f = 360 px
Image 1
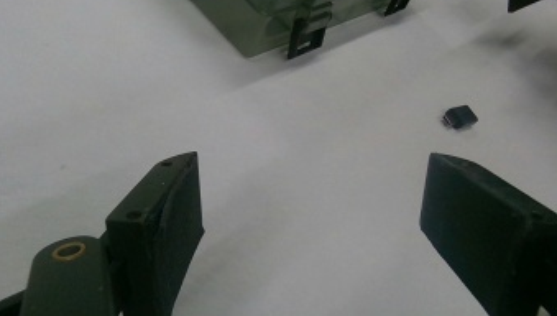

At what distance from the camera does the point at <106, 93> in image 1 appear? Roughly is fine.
approximately 165mm
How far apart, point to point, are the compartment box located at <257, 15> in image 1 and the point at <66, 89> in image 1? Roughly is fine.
approximately 97mm
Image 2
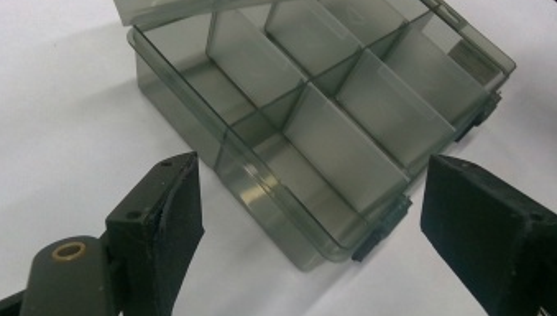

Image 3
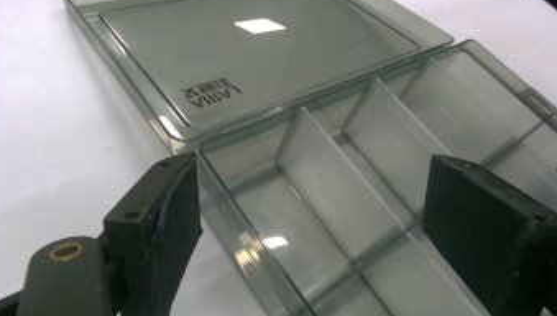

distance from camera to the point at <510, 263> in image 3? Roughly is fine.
approximately 60mm
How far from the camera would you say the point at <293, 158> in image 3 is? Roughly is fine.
approximately 167mm
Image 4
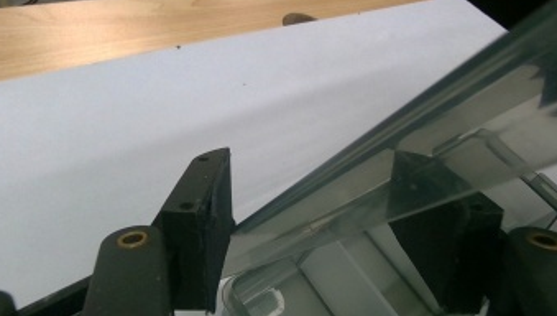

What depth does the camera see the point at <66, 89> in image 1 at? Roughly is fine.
approximately 159mm
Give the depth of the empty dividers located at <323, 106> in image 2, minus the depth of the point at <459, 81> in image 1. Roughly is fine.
-115mm
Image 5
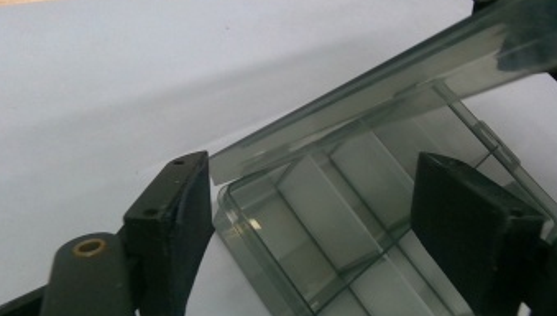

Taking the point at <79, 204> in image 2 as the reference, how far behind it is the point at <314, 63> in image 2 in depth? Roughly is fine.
approximately 75mm
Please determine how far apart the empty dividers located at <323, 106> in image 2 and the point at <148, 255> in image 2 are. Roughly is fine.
approximately 117mm
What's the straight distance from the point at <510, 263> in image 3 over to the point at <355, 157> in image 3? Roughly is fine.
approximately 141mm
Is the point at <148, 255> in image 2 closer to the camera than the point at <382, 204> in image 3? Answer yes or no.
yes
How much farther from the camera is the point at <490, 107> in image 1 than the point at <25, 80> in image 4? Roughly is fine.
65mm
